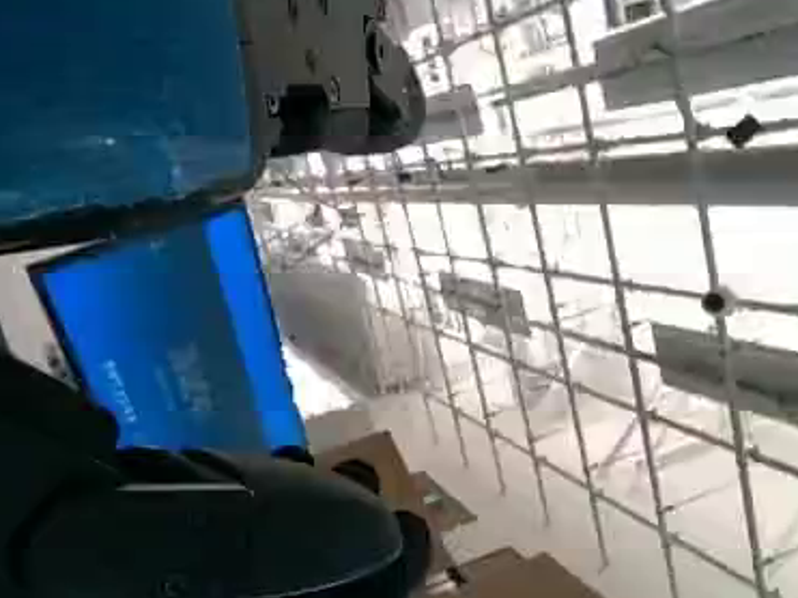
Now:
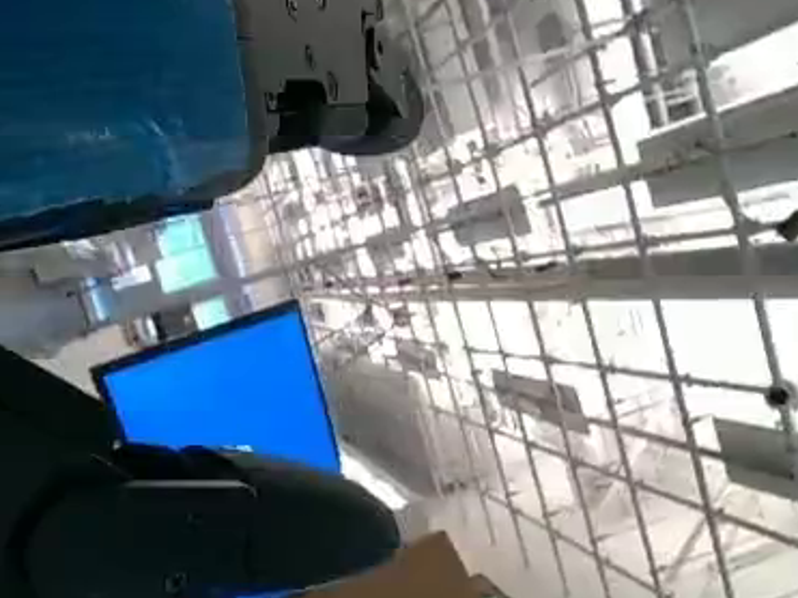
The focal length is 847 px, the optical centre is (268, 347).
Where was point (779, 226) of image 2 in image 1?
[728, 132]
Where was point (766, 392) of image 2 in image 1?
[703, 298]
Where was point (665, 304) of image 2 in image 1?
[612, 209]
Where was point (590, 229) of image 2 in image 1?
[542, 131]
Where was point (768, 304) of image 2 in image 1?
[712, 211]
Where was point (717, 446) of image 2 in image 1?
[653, 349]
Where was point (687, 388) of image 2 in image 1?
[628, 293]
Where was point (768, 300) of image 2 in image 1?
[712, 206]
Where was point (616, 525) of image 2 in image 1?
[552, 425]
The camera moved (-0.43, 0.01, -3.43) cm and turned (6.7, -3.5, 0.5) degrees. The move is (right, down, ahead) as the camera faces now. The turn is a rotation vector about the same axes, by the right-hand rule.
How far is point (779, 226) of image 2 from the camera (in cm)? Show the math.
Same point in image 1: (728, 132)
Lens distortion: small
Corrected for the turn = (728, 132) rotated by (-6.7, 3.5, -0.5) degrees = (784, 225)
Shift in x = 784 - 779 = 5 px, too small to triangulate
Estimated depth ≈ 300.6 cm
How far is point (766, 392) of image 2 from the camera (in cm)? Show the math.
Same point in image 1: (703, 298)
Lens distortion: small
Corrected for the turn = (703, 298) rotated by (-6.7, 3.5, -0.5) degrees = (770, 393)
Shift in x = 770 - 766 = 4 px, too small to triangulate
Estimated depth ≈ 334.9 cm
